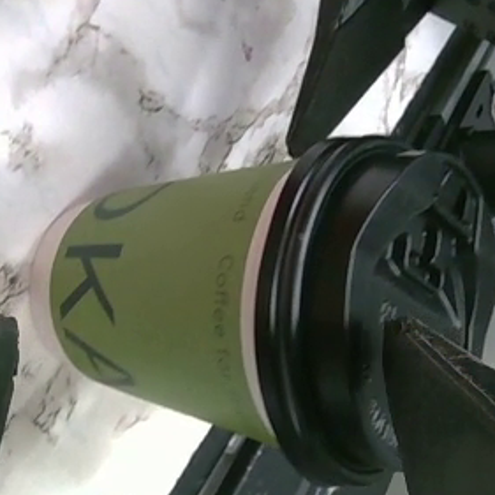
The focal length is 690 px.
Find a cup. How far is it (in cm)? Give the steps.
Location: (224, 298)
Endpoints: (203, 418), (328, 143)
Apparent span = √((328 − 203)² + (418 − 143)²) = 302 px
True span ≈ 7.6 cm
Distance from the camera = focal length × true span / apparent span = 690 × 7.6 / 302 = 17.4 cm
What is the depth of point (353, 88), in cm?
24.9
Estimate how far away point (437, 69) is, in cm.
48.4
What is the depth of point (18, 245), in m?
0.218
